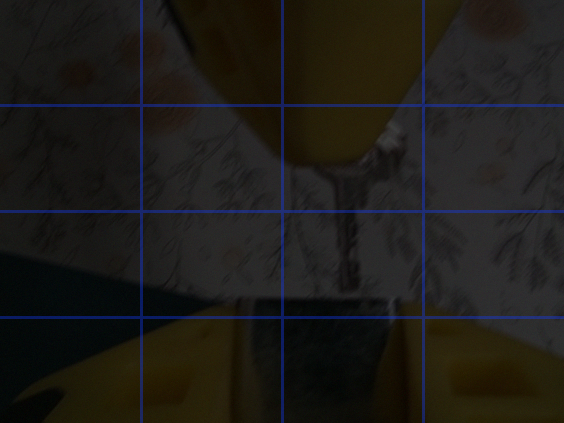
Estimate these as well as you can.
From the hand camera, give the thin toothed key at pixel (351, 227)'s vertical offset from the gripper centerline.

Up by 1.7 centimeters.

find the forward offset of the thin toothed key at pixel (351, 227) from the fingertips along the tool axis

0.9 centimeters.

